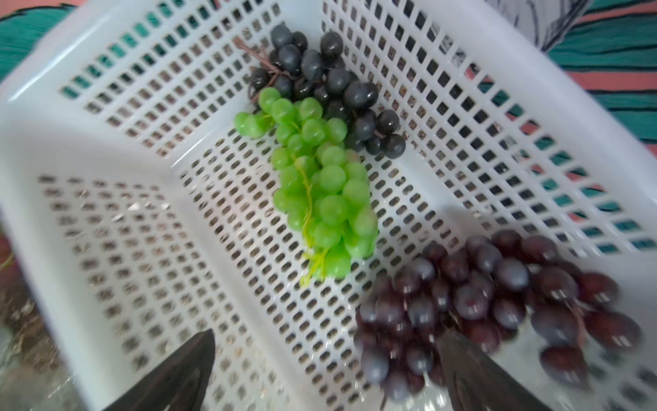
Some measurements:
(1) Tell me the along-axis distance from the gripper's tips to the white basket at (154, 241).
Solution: About 8.7 centimeters.
(2) In this picture, the white basket is left of the gripper or right?
Solution: The answer is left.
